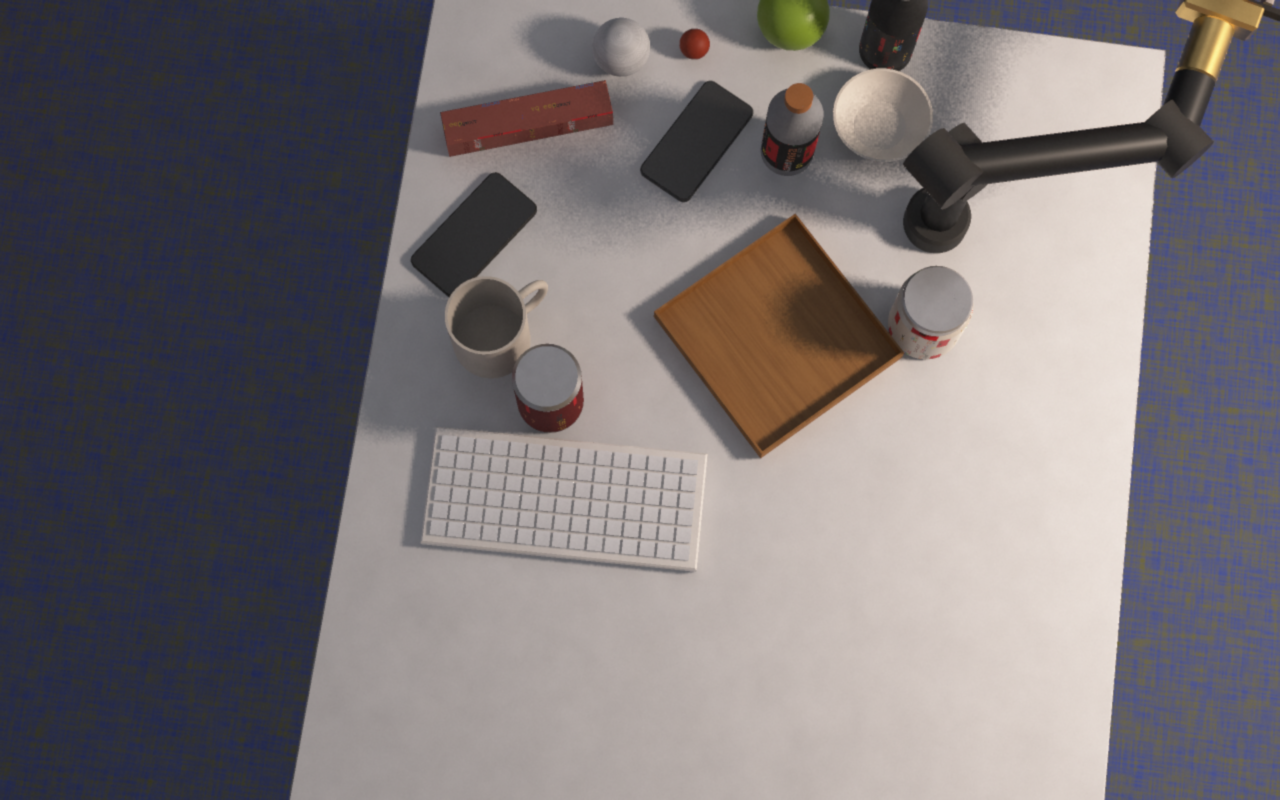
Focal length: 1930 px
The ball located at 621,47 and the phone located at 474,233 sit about twenty-seven centimetres from each other.
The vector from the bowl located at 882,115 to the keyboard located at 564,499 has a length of fifty-eight centimetres.
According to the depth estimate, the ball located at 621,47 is two hundred eighteen centimetres from the camera.
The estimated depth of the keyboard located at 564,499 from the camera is two hundred ten centimetres.
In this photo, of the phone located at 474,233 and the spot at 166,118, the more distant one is the spot at 166,118.
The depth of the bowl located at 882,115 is two hundred twenty-three centimetres.
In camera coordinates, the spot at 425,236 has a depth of two hundred nineteen centimetres.
